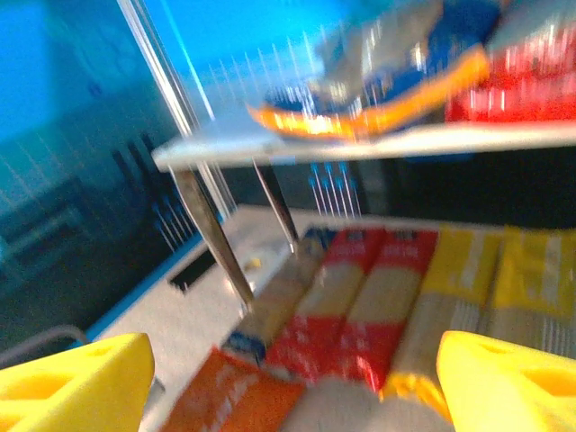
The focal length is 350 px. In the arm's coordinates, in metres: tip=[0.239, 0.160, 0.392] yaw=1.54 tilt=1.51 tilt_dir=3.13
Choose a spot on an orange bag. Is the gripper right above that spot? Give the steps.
Orange bag: at (230, 396)
Going straight down, the gripper lands: below the picture
Error right in the picture ≈ -0.185 m
Error up in the picture ≈ 0.223 m
Picture right, in the arm's axes = (cos(yaw), sin(yaw)) = (cos(1.54), sin(1.54)) = (0.031, 1.000)
Picture up, in the arm's axes = (-sin(yaw), cos(yaw)) = (-1.000, 0.031)
Move = error right * picture right + error up * picture up = -0.185 * (0.031, 1.000) + 0.223 * (-1.000, 0.031) = (-0.229, -0.178) m
New position = tip + move = (0.239, 0.160) + (-0.229, -0.178) = (0.010, -0.018) m
Length of the move = sqrt((-0.229)^2 + (-0.178)^2) = 0.290 m
Lined up (within 0.02 m)? 0.290 >= 0.02, so no
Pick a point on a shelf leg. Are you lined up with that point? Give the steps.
Shelf leg: at (194, 202)
Going straight down, the gripper lands: below the picture
Error right in the picture ≈ -0.163 m
Error up in the picture ≈ 0.353 m
Picture right, in the arm's axes = (cos(yaw), sin(yaw)) = (cos(1.54), sin(1.54)) = (0.031, 1.000)
Picture up, in the arm's axes = (-sin(yaw), cos(yaw)) = (-1.000, 0.031)
Move = error right * picture right + error up * picture up = -0.163 * (0.031, 1.000) + 0.353 * (-1.000, 0.031) = (-0.358, -0.152) m
New position = tip + move = (0.239, 0.160) + (-0.358, -0.152) = (-0.119, 0.008) m
Length of the move = sqrt((-0.358)^2 + (-0.152)^2) = 0.389 m
Lined up (within 0.02 m)? 0.389 >= 0.02, so no
